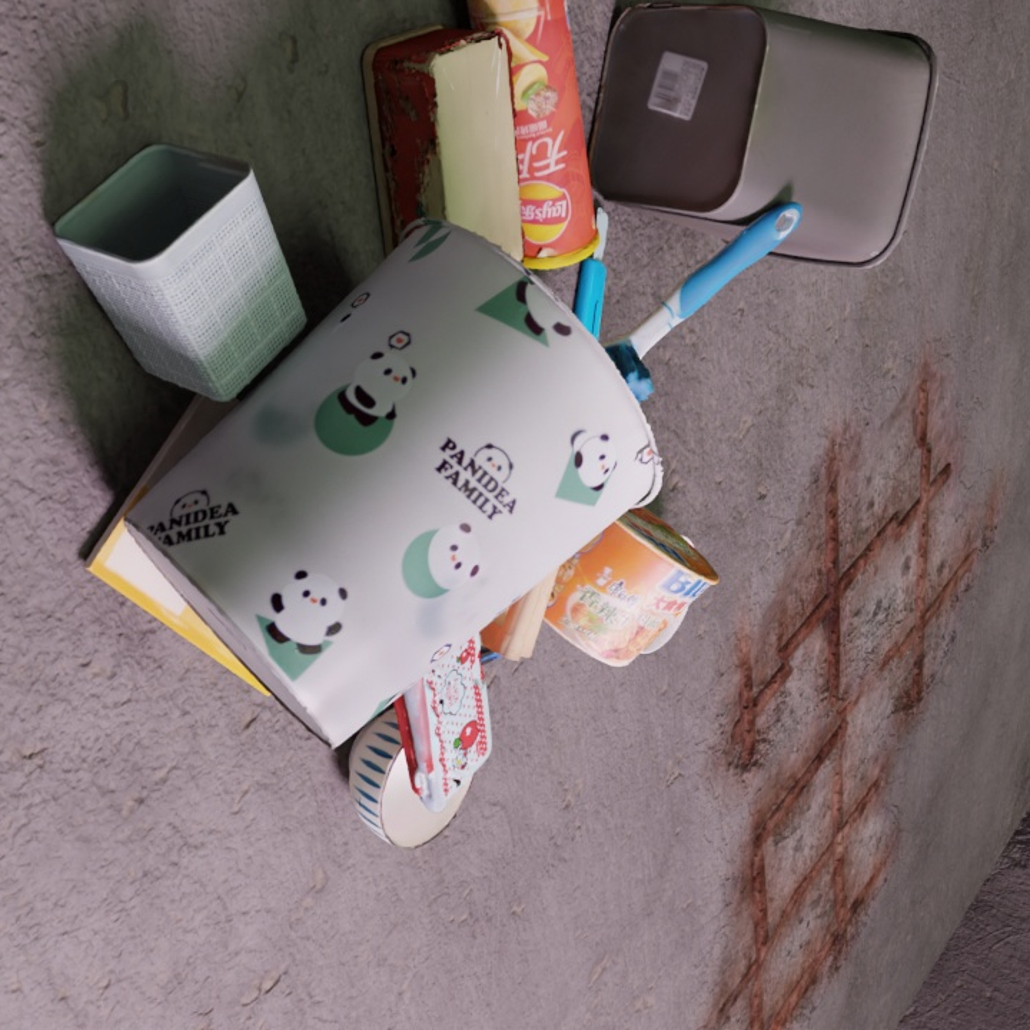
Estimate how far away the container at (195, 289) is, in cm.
74.3
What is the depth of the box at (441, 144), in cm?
88.8
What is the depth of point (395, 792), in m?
1.019
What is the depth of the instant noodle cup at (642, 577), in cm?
113.2
